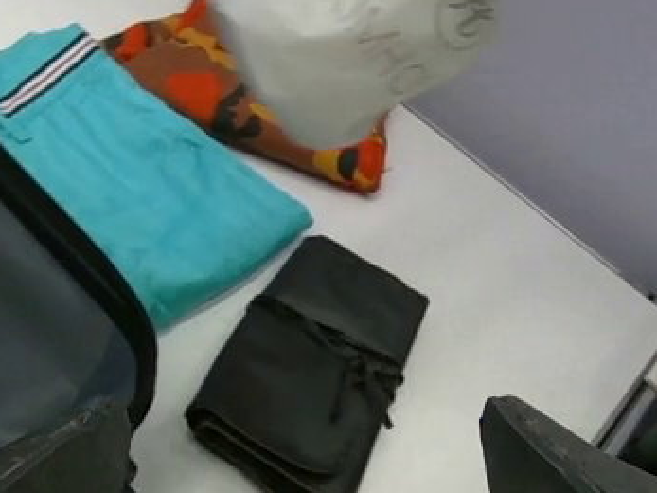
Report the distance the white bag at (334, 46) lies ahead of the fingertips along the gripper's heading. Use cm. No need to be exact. 21 cm
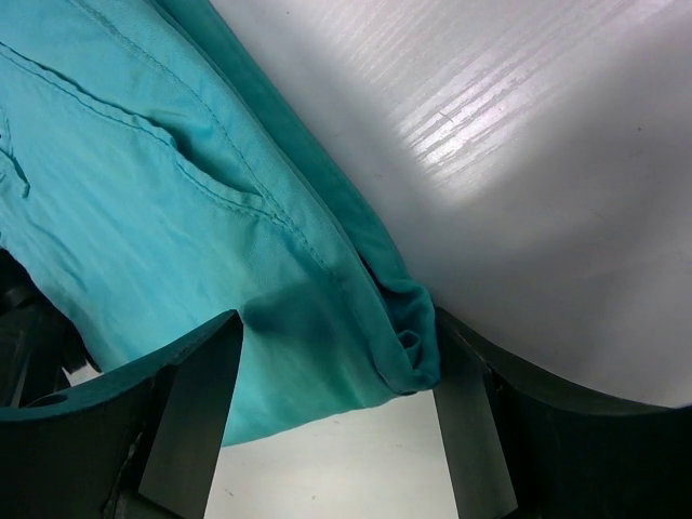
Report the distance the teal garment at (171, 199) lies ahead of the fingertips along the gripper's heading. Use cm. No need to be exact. 4 cm
